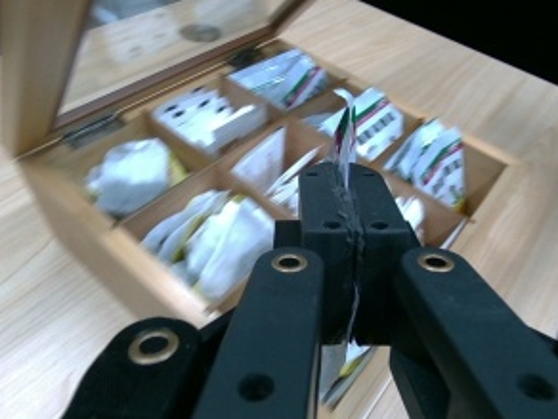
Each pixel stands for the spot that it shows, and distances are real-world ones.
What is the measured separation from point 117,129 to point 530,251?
31.8cm

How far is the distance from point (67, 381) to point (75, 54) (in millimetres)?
172

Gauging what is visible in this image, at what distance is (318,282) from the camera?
7.2 centimetres

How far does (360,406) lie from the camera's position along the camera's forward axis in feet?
0.545

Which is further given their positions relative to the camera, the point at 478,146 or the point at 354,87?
the point at 354,87

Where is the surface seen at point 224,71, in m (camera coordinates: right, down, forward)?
(-0.041, -0.106, 0.322)

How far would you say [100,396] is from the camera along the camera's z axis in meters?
0.054

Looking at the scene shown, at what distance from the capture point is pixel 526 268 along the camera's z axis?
30.5cm

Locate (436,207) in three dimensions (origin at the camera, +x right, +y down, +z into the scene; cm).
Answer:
(9.5, -0.1, 24.4)

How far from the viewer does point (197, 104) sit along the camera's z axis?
30.9cm

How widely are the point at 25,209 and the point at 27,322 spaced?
94 millimetres

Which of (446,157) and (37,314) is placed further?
(446,157)

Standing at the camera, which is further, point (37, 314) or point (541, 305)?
point (541, 305)

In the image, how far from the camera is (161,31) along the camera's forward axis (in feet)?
0.796

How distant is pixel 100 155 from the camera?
0.265 metres

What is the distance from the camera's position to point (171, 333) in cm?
6.4

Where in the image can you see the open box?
(94, 253)

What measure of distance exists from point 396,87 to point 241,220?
0.317 m
